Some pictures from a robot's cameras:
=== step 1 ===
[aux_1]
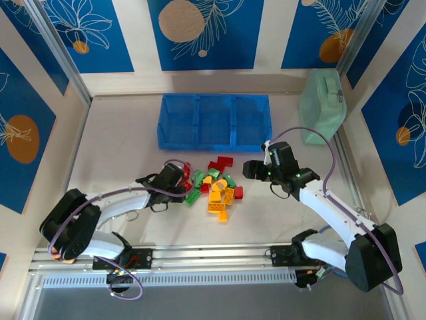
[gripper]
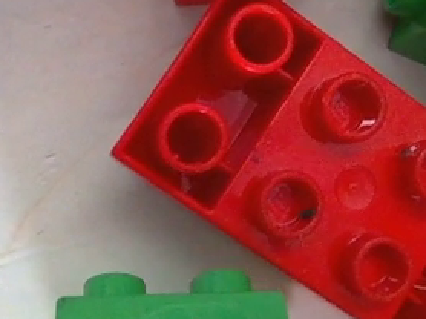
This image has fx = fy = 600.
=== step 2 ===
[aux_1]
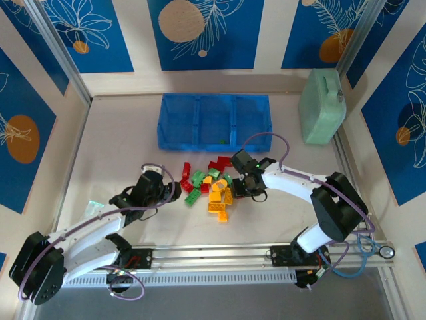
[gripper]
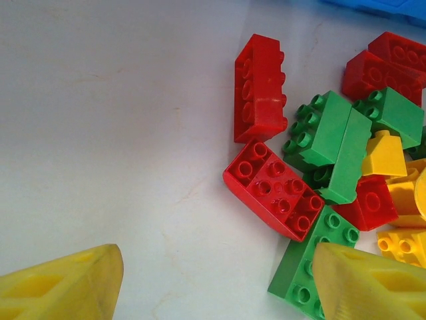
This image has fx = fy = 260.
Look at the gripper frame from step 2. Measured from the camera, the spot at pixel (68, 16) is 6 inches away.
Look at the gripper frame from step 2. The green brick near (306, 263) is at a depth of 6 inches.
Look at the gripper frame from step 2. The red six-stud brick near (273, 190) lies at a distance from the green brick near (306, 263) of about 2 inches.
